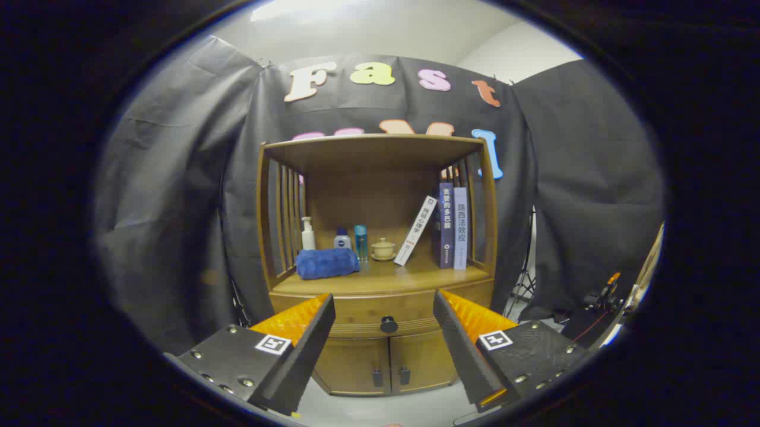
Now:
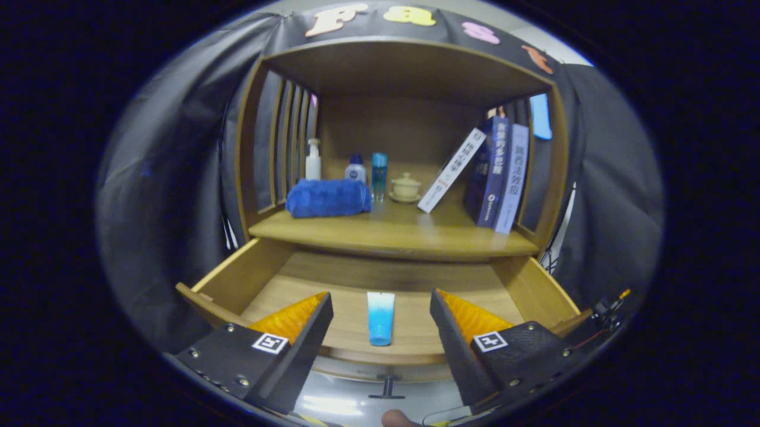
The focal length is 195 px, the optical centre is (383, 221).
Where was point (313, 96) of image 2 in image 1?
[300, 175]
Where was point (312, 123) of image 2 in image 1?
[302, 199]
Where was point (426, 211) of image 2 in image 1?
[401, 264]
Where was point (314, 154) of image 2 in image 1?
[308, 229]
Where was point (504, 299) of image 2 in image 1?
hidden
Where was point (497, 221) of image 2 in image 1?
[454, 262]
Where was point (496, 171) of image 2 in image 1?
[447, 226]
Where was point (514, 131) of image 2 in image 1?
[455, 193]
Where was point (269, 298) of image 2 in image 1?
hidden
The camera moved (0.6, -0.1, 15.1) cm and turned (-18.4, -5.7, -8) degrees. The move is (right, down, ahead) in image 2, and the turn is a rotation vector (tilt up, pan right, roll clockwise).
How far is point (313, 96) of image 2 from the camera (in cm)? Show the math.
Same point in image 1: (300, 175)
Lens distortion: too large to triangulate
Estimated depth ≈ 43.7 cm
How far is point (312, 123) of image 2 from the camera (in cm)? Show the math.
Same point in image 1: (302, 199)
Lens distortion: too large to triangulate
Estimated depth ≈ 49.6 cm
